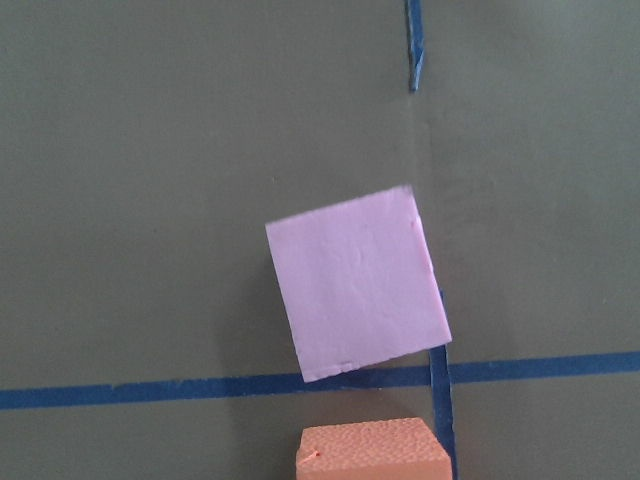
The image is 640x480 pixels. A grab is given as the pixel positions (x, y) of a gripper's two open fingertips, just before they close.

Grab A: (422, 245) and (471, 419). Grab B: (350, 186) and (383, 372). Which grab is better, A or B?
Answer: B

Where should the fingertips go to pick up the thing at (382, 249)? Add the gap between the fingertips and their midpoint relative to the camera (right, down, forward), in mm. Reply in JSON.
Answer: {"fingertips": [[266, 304], [440, 259]], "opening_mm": 84, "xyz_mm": [16, 19, 216]}

